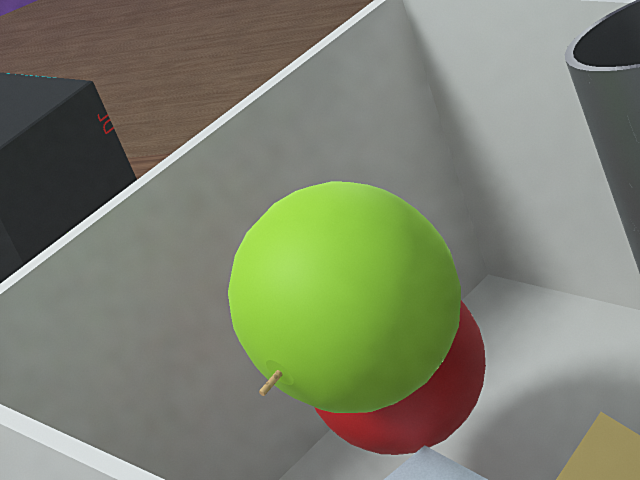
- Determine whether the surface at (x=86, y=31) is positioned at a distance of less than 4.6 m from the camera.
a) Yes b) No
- a
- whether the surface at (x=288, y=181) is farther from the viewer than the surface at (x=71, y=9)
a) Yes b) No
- b
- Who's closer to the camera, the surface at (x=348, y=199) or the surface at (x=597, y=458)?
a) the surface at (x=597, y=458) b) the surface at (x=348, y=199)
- a
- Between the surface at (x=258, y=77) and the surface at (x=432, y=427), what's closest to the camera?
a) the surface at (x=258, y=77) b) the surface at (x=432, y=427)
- b
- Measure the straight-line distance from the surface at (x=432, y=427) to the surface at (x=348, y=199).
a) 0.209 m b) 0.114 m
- b
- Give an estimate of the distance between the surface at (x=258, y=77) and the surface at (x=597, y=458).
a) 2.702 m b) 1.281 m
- a
